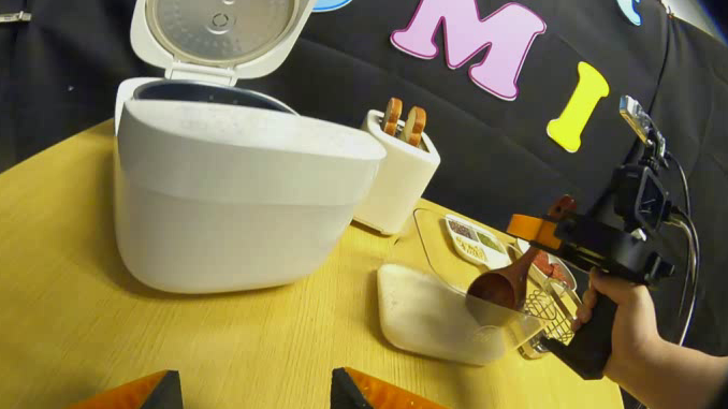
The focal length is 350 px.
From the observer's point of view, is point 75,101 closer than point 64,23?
No

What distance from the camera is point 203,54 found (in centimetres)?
37.4

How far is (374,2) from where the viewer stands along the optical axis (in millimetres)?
621

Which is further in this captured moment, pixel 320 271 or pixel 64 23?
pixel 64 23

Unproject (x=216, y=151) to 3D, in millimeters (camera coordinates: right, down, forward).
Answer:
(-84, -36, 183)

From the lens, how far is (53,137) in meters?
0.562

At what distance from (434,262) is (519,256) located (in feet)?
1.017

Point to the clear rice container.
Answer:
[438,316]

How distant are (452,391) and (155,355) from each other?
12.14 inches

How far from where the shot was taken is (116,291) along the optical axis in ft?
0.759

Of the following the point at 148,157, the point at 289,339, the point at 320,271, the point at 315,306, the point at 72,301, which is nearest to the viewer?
the point at 148,157

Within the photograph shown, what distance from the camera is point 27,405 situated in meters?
0.102

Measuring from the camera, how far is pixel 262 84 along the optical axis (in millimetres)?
670

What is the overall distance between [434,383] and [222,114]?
0.356m

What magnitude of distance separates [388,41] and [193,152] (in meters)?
0.631

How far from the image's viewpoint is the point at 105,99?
0.586 m

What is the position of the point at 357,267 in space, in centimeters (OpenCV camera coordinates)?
(-0.7, 9.3, 44.2)

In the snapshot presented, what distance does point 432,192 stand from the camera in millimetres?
845
